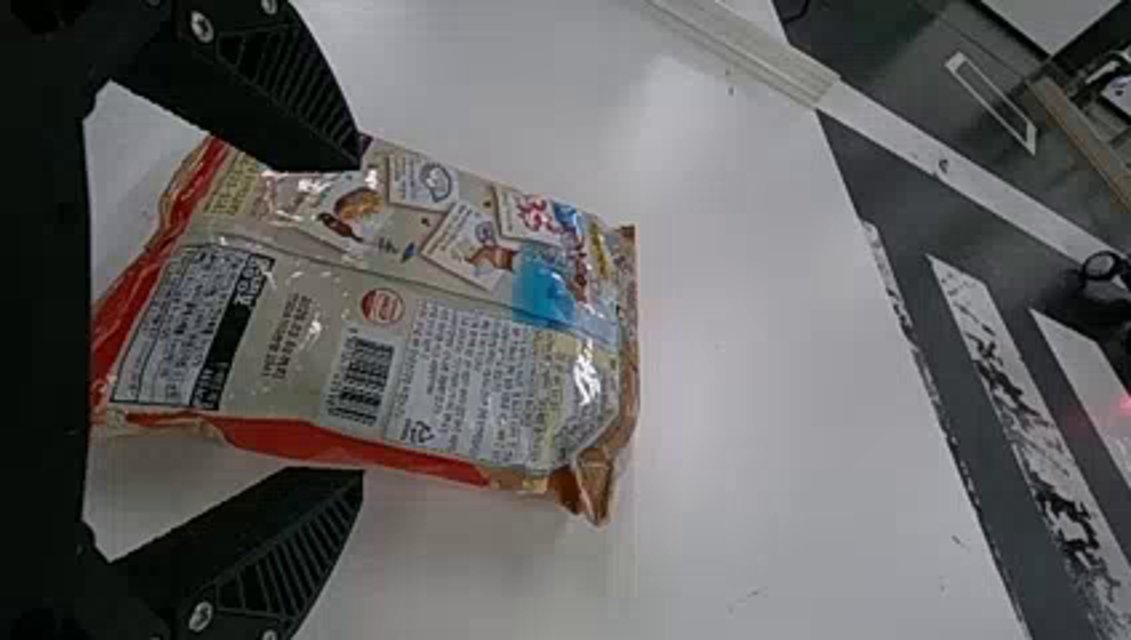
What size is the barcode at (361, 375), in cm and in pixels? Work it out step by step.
Physical size ≈ 2.8 cm
Opposite edges: (350, 421), (369, 343)
Apparent size = √((369 - 350)² + (421 - 343)²) = 80 px
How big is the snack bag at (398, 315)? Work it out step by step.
Physical size ≈ 19.8 cm
Opposite edges: (128, 268), (635, 358)
Apparent size = √((635 - 128)² + (358 - 268)²) = 515 px
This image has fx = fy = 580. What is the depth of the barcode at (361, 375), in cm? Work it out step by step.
Depth = focal length · physical size / apparent size = 580 · 2.8 / 80 = 20.3 cm
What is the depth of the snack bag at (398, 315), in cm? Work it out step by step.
Depth = focal length · physical size / apparent size = 580 · 19.8 / 515 = 22.3 cm
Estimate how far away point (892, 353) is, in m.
0.468
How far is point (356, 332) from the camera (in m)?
0.205
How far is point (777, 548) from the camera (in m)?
0.303
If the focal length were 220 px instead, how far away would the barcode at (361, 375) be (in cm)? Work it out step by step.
Depth = focal length · physical size / apparent size = 220 · 2.8 / 80 = 7.7 cm
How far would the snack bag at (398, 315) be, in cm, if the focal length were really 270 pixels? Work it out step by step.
Depth = focal length · physical size / apparent size = 270 · 19.8 / 515 = 10.4 cm
